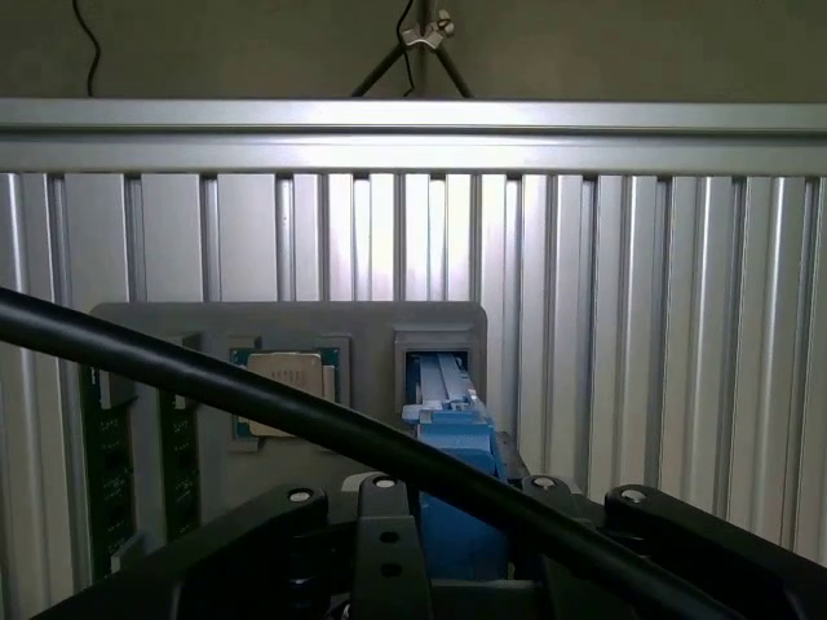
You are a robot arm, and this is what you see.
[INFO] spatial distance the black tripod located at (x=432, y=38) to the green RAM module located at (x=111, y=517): 70.0 centimetres
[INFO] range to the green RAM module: 25.4 centimetres
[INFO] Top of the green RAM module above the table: 3.4 centimetres
